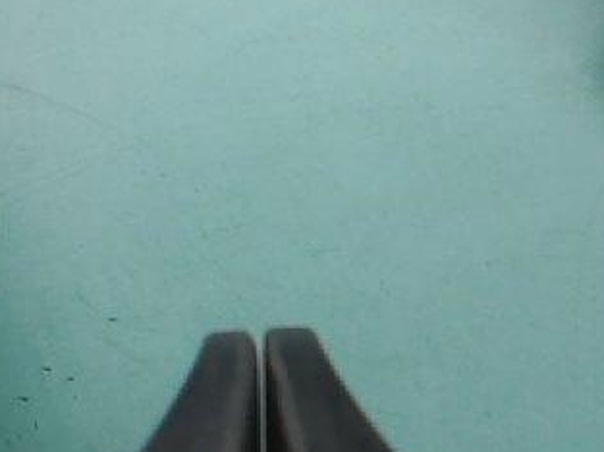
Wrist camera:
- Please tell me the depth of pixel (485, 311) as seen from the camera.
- 13.8 inches.
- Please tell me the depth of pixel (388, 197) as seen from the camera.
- 15.6 inches.
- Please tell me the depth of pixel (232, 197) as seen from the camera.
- 15.8 inches.
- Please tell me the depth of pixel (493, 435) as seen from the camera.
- 12.3 inches.
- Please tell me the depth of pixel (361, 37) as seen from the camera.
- 19.0 inches.
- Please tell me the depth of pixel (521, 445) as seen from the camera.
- 12.2 inches.
